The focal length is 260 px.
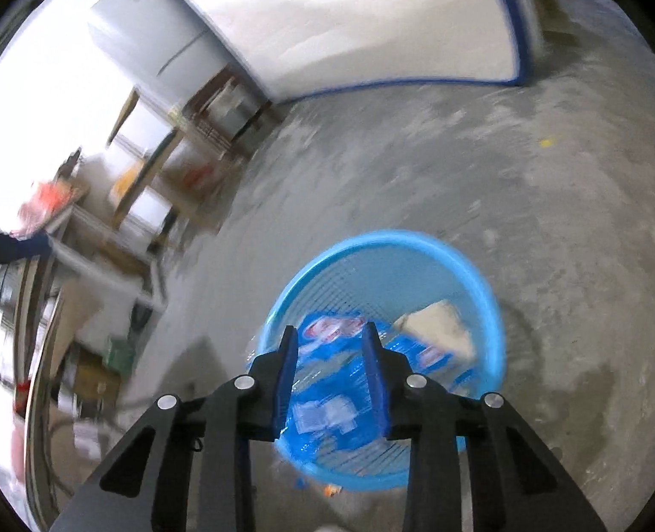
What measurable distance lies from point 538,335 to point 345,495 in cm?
39.9

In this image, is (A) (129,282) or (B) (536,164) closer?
(B) (536,164)

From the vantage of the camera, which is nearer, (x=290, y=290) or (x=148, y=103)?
(x=290, y=290)

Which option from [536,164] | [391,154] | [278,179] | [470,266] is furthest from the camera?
[278,179]

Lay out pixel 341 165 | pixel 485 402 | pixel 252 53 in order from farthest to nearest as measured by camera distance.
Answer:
1. pixel 252 53
2. pixel 341 165
3. pixel 485 402

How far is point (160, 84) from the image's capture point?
108.1 cm

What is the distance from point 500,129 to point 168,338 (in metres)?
1.29

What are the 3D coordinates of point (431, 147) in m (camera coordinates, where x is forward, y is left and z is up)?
(0.558, -0.252, 0.290)

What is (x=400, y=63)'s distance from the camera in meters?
0.69

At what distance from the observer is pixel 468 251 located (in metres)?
0.40

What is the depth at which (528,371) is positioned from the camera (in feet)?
0.87

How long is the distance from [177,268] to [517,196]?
4.254ft

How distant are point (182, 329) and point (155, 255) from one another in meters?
0.94

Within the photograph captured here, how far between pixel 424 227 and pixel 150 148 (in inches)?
86.05

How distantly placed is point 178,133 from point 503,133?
3.684ft

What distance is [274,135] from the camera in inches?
45.67

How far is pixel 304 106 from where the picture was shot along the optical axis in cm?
114.3

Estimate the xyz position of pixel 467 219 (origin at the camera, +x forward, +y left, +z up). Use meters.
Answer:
(0.426, -0.255, 0.085)

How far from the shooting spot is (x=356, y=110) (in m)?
0.84

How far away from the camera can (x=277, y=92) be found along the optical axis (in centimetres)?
125.8

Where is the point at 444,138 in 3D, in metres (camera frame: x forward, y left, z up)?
(0.547, -0.287, 0.316)

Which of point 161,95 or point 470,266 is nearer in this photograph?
point 470,266

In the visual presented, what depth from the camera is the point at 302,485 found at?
1.186 ft
